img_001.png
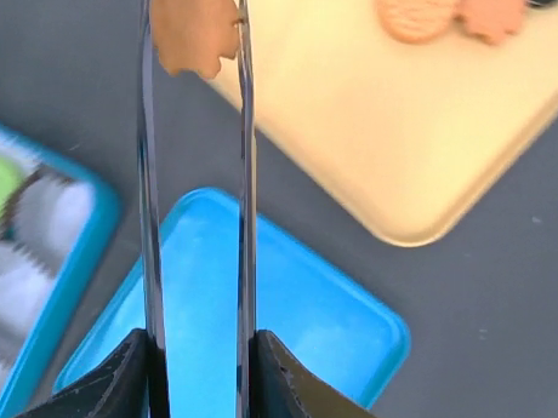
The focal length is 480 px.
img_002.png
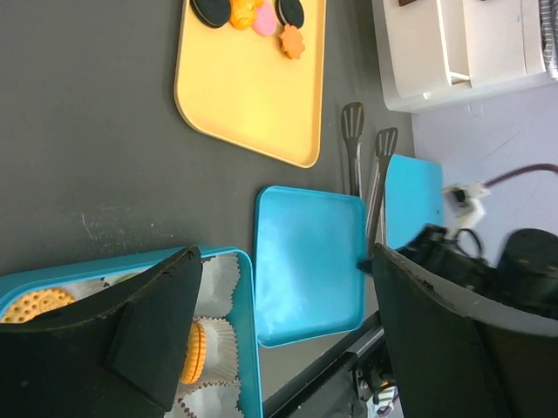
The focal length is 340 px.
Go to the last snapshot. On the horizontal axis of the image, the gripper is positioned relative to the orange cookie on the right.
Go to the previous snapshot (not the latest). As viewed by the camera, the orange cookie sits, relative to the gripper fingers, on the right.
